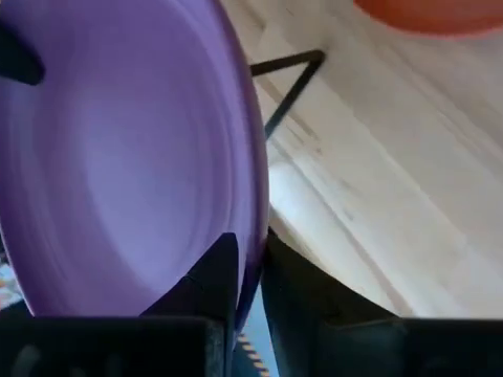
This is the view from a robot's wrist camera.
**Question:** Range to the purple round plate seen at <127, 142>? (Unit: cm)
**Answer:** 16.4

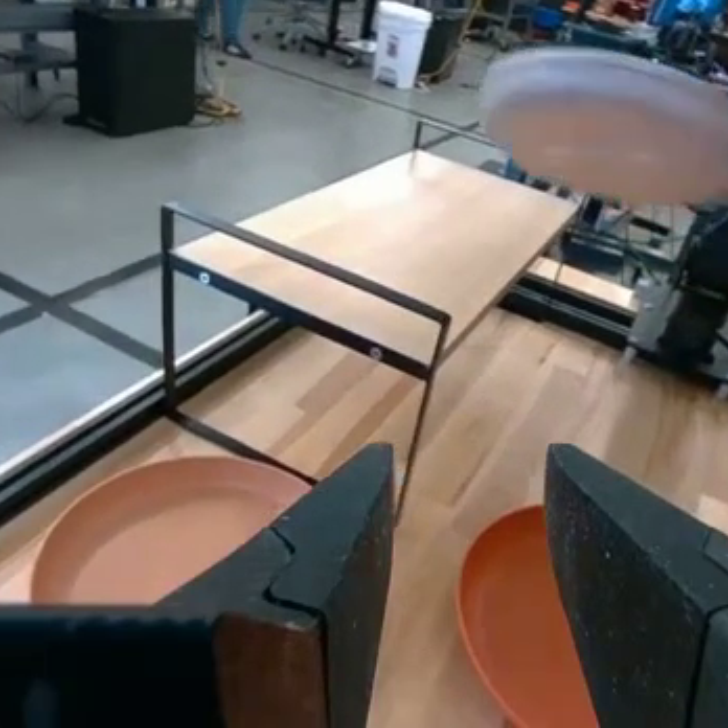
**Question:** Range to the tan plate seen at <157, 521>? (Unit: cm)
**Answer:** 44.5

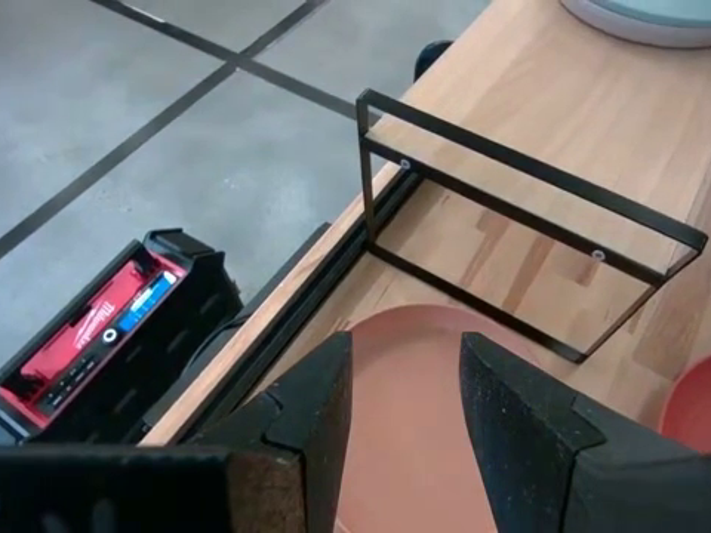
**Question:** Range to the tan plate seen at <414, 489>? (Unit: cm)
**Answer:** 33.8

